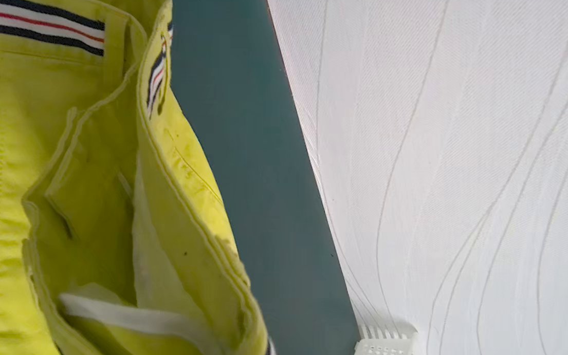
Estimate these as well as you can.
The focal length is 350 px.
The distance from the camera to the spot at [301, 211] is 20.0 inches.
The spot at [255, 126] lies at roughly 16.2 inches from the camera.
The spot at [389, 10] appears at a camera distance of 15.4 inches.
